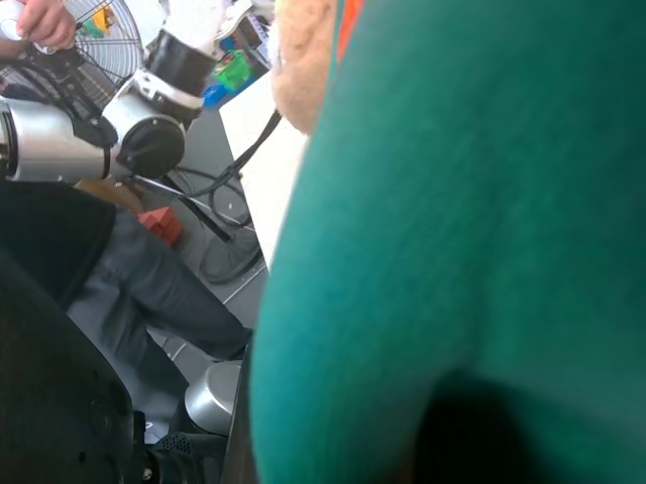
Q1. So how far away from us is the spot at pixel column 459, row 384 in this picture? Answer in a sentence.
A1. The camera depth at the spot at pixel column 459, row 384 is 6.0 centimetres.

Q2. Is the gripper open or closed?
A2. Can't tell from this view

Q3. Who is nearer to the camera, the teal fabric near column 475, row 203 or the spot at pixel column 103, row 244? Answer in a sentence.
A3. Of the teal fabric near column 475, row 203 and the spot at pixel column 103, row 244, the lower depth value goes to the teal fabric near column 475, row 203.

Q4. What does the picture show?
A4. A large green fuzzy surface fills the right side, with a silver and black robot arm, a seated person in grey trousers, a fan and some cables on the left.

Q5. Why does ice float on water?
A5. Ice is less dense than liquid water.

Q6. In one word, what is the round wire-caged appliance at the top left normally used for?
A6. Cooling

